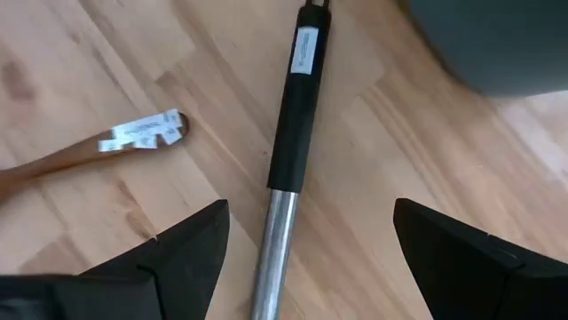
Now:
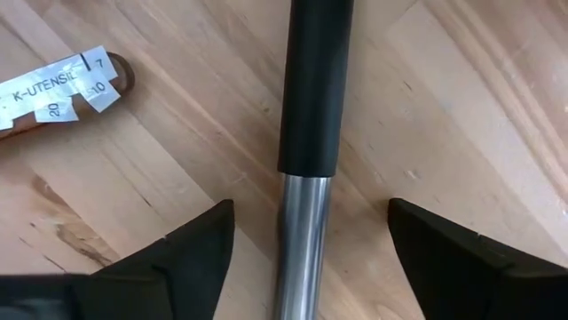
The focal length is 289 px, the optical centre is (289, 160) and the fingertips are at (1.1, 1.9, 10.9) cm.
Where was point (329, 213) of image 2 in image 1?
[297, 217]
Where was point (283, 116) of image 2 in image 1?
[273, 154]
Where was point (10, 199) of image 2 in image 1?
[103, 193]
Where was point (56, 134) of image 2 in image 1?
[140, 157]
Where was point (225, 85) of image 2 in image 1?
[241, 136]
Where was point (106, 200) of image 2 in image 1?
[160, 199]
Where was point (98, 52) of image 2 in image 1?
[173, 111]
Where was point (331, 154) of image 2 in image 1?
[299, 181]
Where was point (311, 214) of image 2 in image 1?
[285, 215]
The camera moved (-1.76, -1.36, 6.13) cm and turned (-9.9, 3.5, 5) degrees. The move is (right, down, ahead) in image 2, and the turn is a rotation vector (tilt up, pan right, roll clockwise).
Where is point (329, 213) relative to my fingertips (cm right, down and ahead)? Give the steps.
In image 1: (297, 217)
Lens distortion: small
Corrected for the turn = (297, 217) rotated by (9.9, -3.5, -5) degrees = (282, 166)
Parallax in x = 282 - 329 = -47 px
Pixels from centre = 282 - 289 = -7 px
Depth = (focal length * move right - pixels from centre * move ahead) / parallax = (289 * (-1.76) - (-7) * 6.13) / (-47) = (-508.64 - (-42.91)) / (-47) = -465.73 / (-47) = 9.9 cm
Right of the camera = (x - centre x) * depth / focal length = (329 - 289) * 9.9 / 289 = 1.4 cm
Down from the camera = (y - centre y) * depth / focal length = (213 - 160) * 9.9 / 289 = 1.8 cm
From the fingertips = (right, down, depth) - fingertips = (1.4, 1.8, 9.9) - (1.1, 1.9, 10.9) = (0.3, -0.1, -1.0) cm
Between the fingers? yes
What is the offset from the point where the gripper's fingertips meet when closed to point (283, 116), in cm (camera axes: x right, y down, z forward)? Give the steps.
In image 1: (273, 154)
Lens distortion: small
Corrected for the turn = (273, 154) rotated by (9.9, -3.5, -5) degrees = (252, 105)
Parallax in x = 252 - 283 = -31 px
Pixels from centre = 252 - 289 = -37 px
Depth = (focal length * move right - pixels from centre * move ahead) / parallax = (289 * (-1.76) - (-37) * 6.13) / (-31) = (-508.64 - (-226.81)) / (-31) = -281.83 / (-31) = 9.1 cm
Right of the camera = (x - centre x) * depth / focal length = (283 - 289) * 9.1 / 289 = -0.2 cm
Down from the camera = (y - centre y) * depth / focal length = (116 - 160) * 9.1 / 289 = -1.4 cm
From the fingertips = (right, down, depth) - fingertips = (-0.2, -1.4, 9.1) - (1.1, 1.9, 10.9) = (-1.3, -3.3, -1.8) cm
Between the fingers? no
